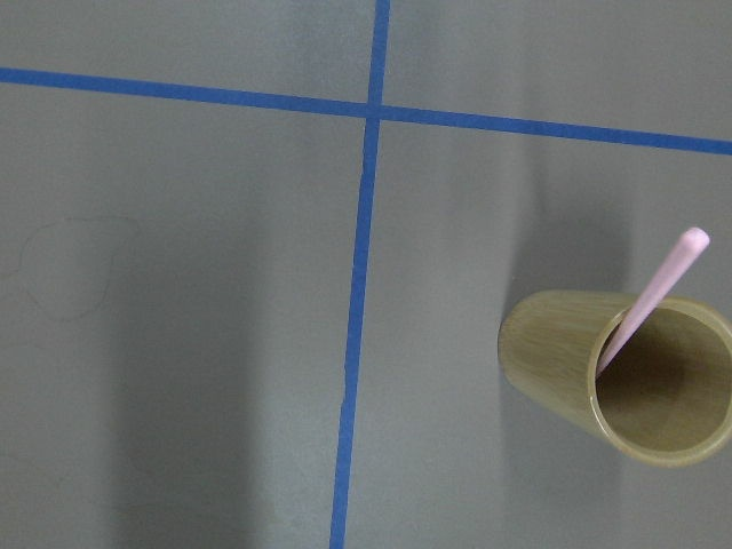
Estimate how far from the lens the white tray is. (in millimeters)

not in the image

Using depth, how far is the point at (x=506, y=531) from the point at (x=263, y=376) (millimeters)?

approx. 203 mm

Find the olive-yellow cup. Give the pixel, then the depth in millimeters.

(x=623, y=378), 342 mm

